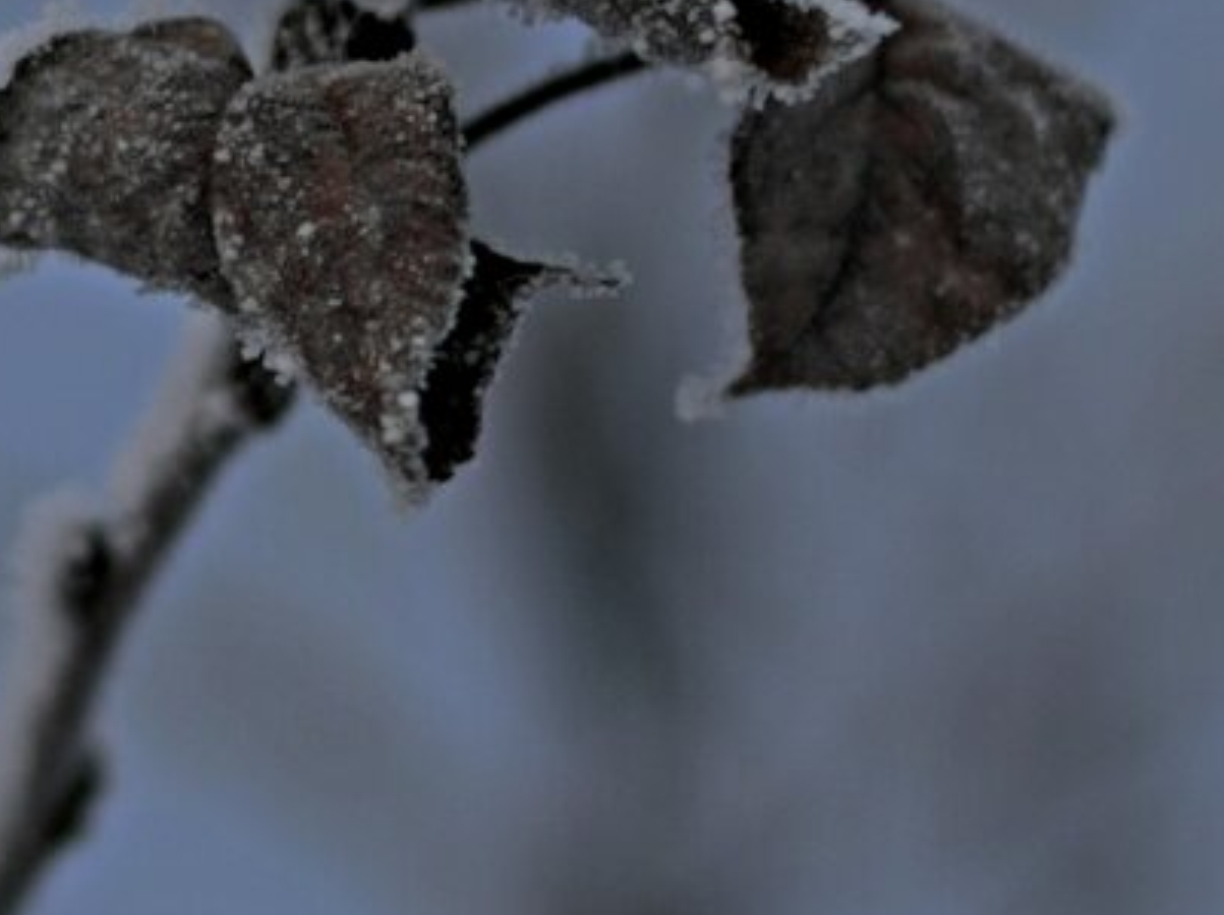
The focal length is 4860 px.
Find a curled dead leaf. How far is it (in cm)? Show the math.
Position in the image: (908, 199)
Endpoints: (727, 394), (1039, 59)
Size in pixels = sqrt((1039 - 727)^2 + (394 - 59)^2) = 458 px
Real size ≈ 3.2 cm
Distance = focal length * real size / size in pixels = 4860 * 3.2 / 458 = 34.0 cm
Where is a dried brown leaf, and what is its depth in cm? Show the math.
Position in the image: (349, 236)
Endpoints: (325, 68), (404, 489)
Size in pixels = sqrt((404 - 325)^2 + (489 - 68)^2) = 428 px
Real size ≈ 2.7 cm
Distance = focal length * real size / size in pixels = 4860 * 2.7 / 428 = 30.7 cm
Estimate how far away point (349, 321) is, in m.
0.305
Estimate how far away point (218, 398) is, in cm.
34.3
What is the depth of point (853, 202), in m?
0.338
